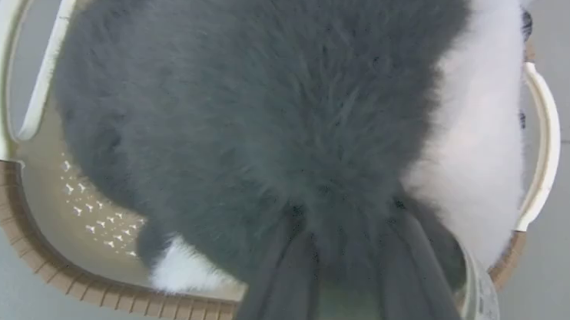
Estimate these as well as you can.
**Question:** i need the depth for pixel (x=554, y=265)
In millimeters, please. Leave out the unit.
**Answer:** 399

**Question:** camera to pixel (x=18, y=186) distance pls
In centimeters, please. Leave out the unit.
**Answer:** 19.5

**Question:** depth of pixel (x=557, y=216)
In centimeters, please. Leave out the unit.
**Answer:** 40.3

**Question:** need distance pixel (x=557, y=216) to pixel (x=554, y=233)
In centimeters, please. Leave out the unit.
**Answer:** 2.1

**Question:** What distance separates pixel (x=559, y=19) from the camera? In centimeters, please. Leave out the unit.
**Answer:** 41.9

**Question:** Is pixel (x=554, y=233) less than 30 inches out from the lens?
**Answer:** Yes.

